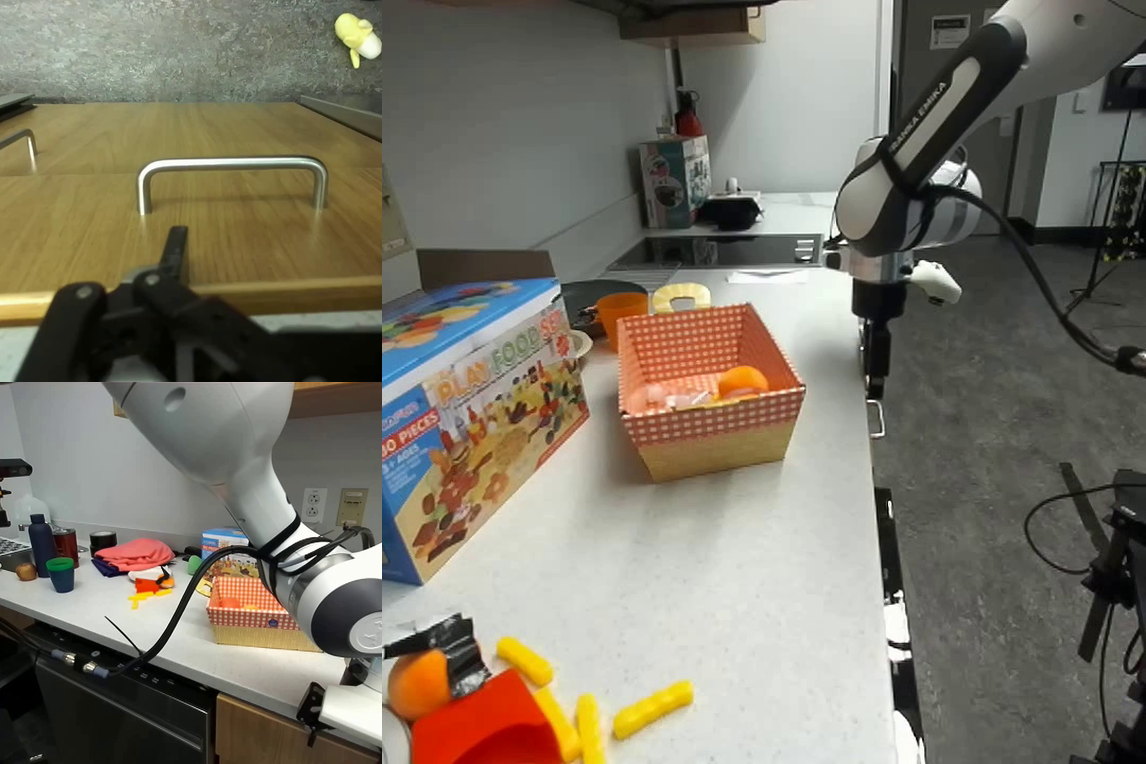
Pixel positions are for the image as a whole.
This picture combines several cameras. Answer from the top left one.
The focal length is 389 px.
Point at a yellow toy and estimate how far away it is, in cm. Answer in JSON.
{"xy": [358, 36], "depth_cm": 85.8}
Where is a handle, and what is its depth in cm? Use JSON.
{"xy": [6, 142], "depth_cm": 35.0}
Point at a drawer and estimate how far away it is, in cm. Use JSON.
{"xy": [245, 239], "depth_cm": 18.9}
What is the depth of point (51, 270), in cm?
16.1
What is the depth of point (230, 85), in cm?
91.0
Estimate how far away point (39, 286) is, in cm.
15.2
